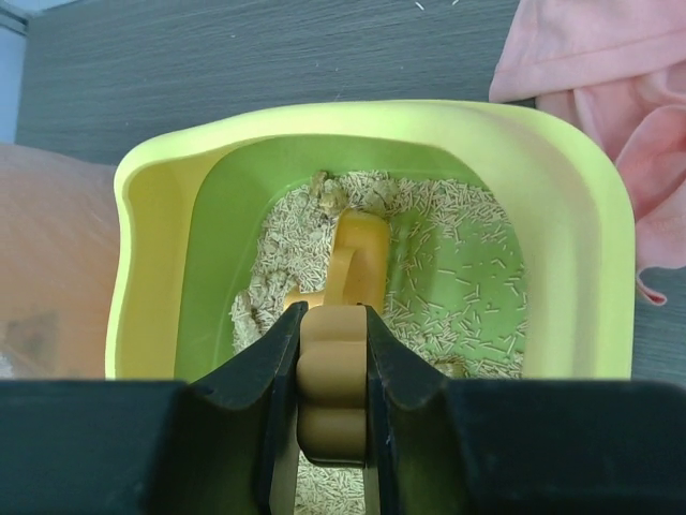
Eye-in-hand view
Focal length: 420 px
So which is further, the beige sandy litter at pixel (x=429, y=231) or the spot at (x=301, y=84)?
the spot at (x=301, y=84)
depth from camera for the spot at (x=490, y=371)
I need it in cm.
about 26.3 cm
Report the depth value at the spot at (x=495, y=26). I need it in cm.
about 28.2 cm
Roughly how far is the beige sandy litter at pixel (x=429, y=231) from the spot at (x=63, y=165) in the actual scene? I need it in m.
about 0.261 m
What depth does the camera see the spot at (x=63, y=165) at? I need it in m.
about 0.295 m
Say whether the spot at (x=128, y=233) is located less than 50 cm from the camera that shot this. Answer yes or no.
yes
